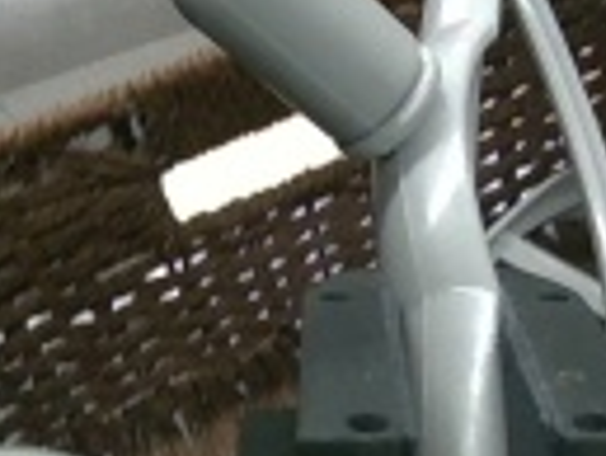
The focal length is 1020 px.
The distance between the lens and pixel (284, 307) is 33.5 centimetres.
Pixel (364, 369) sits 8.9 centimetres from the camera.
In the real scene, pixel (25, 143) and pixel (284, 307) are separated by 10.2 centimetres, point to point.
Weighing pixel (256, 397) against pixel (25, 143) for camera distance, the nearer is pixel (25, 143).
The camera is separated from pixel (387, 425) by 8.0 centimetres.
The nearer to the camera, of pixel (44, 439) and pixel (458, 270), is pixel (458, 270).
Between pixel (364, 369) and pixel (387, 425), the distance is 0.9 centimetres.
